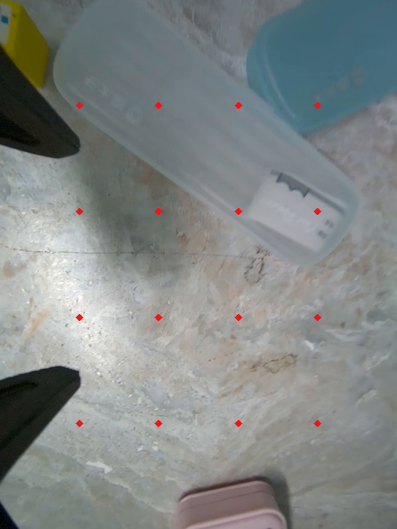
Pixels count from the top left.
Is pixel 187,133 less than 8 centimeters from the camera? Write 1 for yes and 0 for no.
0
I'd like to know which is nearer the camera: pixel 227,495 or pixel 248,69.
Pixel 248,69
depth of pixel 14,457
About 6.2 centimeters
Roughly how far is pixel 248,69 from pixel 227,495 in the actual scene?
About 35.1 centimeters
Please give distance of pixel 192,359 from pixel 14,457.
About 14.0 centimeters
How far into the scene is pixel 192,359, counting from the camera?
About 19.3 centimeters
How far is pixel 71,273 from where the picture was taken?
About 17.2 centimeters
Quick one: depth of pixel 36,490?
About 18.8 centimeters
